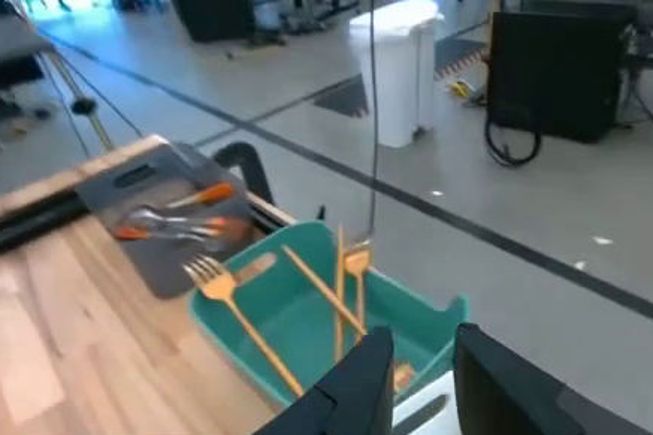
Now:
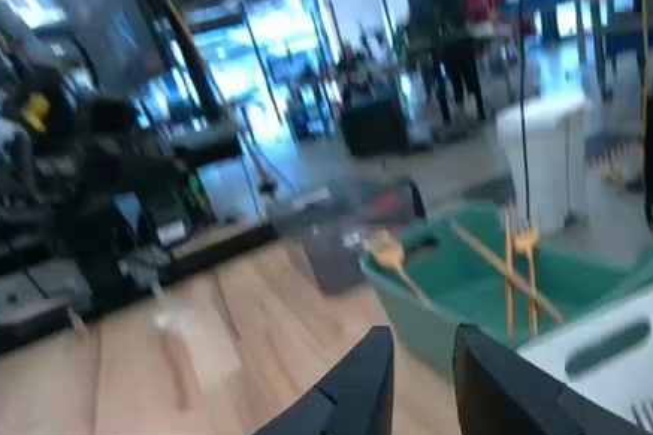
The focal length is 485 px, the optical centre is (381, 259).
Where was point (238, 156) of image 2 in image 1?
[40, 78]
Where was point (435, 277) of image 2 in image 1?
[270, 294]
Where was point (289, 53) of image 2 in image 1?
out of view
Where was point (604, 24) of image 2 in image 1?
out of view
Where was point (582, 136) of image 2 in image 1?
[433, 44]
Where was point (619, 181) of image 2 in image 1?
[465, 94]
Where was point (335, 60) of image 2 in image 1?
out of view
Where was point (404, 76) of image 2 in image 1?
out of view
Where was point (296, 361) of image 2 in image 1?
[129, 391]
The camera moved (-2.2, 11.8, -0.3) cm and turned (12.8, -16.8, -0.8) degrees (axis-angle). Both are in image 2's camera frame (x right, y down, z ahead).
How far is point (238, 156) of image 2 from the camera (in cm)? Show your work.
In image 1: (40, 78)
Lens distortion: small
Corrected for the turn = (40, 78) rotated by (-12.8, 16.8, 0.8) degrees = (233, 207)
Shift in y = 207 - 156 = 51 px
Pixels from centre = 207 - 259 = -52 px
Depth = (focal length × move down - pixels from centre × move ahead) / shift = (485 × 11.8 - (-52) × (-0.3)) / 51 = (5723 - 15.6) / 51 = 5707.4 / 51 = 111.9 cm
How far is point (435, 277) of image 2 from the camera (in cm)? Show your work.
In image 1: (270, 294)
Lens distortion: small
Corrected for the turn = (270, 294) rotated by (-12.8, 16.8, 0.8) degrees = (412, 405)
Shift in y = 405 - 277 = 128 px
Pixels from centre = 405 - 259 = 146 px
Depth = (focal length × move down - pixels from centre × move ahead) / shift = (485 × 11.8 - 146 × (-0.3)) / 128 = (5723 - (-43.8)) / 128 = 5766.8 / 128 = 45.1 cm
